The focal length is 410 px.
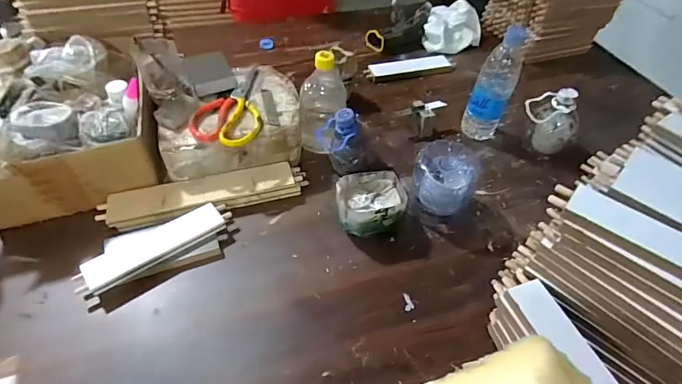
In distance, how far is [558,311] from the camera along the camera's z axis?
45.7cm

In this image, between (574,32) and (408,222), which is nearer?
(408,222)

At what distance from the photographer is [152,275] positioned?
1.858ft

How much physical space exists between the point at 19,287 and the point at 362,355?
473mm

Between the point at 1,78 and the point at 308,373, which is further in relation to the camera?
the point at 1,78

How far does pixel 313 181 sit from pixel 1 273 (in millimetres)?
464

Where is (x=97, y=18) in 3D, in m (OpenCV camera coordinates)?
(-0.431, -0.307, 0.727)

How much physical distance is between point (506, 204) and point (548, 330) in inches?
10.80

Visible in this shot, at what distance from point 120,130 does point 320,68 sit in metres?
0.309

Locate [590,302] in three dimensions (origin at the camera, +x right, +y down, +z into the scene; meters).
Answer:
(0.282, 0.125, 0.459)

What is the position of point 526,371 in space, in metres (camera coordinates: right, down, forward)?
(0.111, 0.108, 0.243)

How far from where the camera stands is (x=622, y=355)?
46.0 centimetres

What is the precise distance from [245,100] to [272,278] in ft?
0.965

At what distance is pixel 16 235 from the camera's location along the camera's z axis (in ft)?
2.013

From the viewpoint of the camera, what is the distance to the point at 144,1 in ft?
2.401

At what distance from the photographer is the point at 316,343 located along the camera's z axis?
0.528 m

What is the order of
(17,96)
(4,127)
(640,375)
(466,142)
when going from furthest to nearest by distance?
(466,142) → (17,96) → (4,127) → (640,375)

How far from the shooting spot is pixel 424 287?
1.920 feet

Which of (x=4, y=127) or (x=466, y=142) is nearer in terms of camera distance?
(x=4, y=127)

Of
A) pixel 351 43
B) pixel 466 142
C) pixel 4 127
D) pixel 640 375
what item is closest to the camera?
pixel 640 375

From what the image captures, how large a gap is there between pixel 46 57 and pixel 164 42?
0.204m

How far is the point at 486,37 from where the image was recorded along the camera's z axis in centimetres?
106.6

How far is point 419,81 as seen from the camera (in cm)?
90.5
